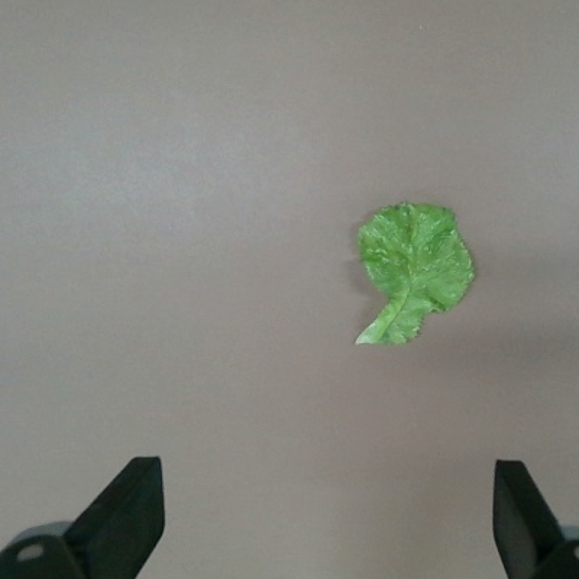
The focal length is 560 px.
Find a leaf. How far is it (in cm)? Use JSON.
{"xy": [414, 255], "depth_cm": 59.6}
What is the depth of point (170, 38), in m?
0.575
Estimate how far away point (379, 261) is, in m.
0.598
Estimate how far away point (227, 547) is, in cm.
64.1
